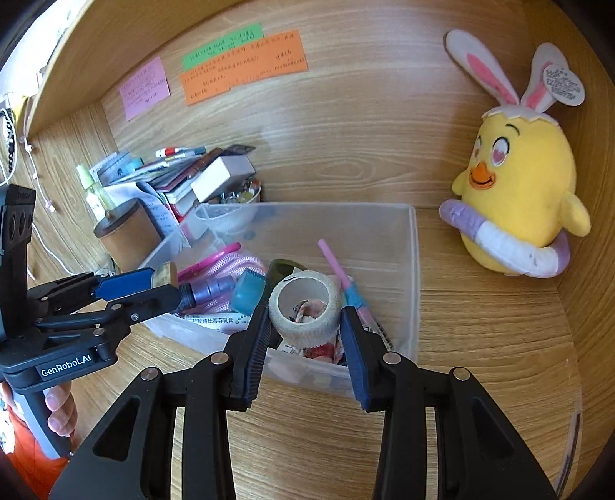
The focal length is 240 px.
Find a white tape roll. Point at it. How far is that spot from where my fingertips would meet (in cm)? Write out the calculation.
Where the fingertips would meet: pixel (305, 320), depth ≈ 12.9 cm
White tape roll: pixel (304, 285), depth ≈ 13.0 cm
Ahead = object depth - fingertip depth = 13.0 - 12.9 = 0.1 cm
Right of the fingertips ≈ -0.1 cm
Down from the fingertips ≈ -2.0 cm
Total distance = √(ahead² + right² + down²) = √(0.1² + (-0.1)² + (-2.0)²) = 2.0 cm
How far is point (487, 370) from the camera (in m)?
0.136
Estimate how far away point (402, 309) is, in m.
0.206
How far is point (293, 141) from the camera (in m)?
0.315
